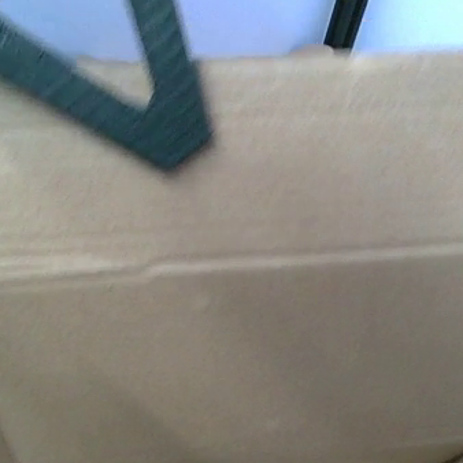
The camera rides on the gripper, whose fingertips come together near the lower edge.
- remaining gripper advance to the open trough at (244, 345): 5.8 cm
